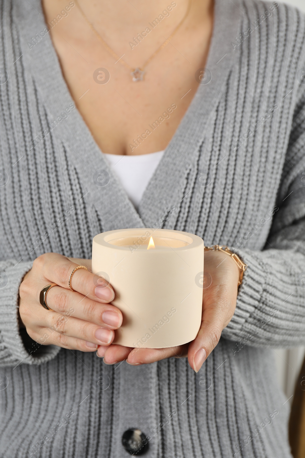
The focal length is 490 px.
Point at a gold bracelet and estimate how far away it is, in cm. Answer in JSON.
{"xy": [233, 256], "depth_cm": 45.3}
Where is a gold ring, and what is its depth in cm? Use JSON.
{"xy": [45, 295], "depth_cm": 39.2}
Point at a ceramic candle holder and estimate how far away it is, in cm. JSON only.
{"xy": [152, 283], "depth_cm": 33.4}
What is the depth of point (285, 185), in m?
0.566
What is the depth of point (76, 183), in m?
0.508
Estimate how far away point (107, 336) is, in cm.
35.4
